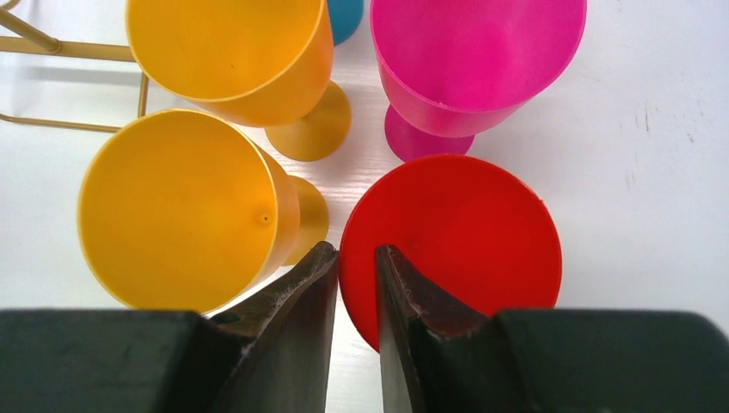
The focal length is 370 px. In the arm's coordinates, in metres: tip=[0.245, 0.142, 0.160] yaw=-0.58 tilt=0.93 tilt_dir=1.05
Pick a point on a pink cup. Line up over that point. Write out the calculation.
Pink cup: at (474, 53)
Going straight down, the gripper lands at: (355, 250)
Error right in the picture ≈ 0.063 m
Error up in the picture ≈ 0.112 m
Picture right, in the arm's axes = (cos(yaw), sin(yaw)) = (cos(-0.58), sin(-0.58)) = (0.836, -0.548)
Picture up, in the arm's axes = (-sin(yaw), cos(yaw)) = (0.548, 0.836)
Move = error right × picture right + error up × picture up = 0.063 × (0.836, -0.548) + 0.112 × (0.548, 0.836) = (0.114, 0.059) m
Target = tip + move = (0.245, 0.142) + (0.114, 0.059) = (0.359, 0.201) m
Distance to move = √(0.114² + 0.059²) = 0.128 m
Lined up before the move (within 0.02 m)? 0.128 ≥ 0.02, so no
